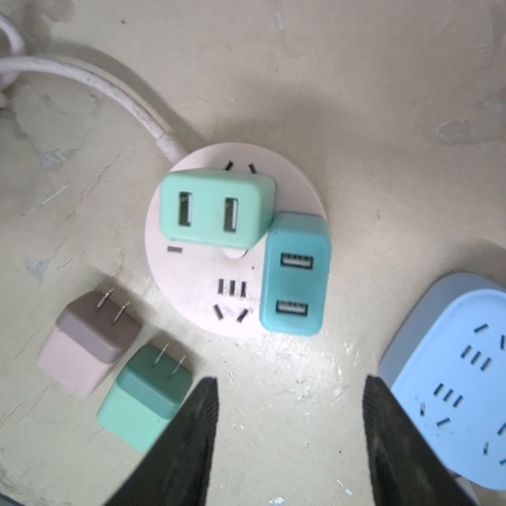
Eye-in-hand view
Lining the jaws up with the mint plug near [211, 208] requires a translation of three centimetres left and four centimetres up.
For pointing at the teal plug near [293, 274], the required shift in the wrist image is up.
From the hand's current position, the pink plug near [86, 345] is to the left.
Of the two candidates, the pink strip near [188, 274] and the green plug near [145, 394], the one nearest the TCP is the pink strip.
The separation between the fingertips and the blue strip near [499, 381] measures fourteen centimetres.
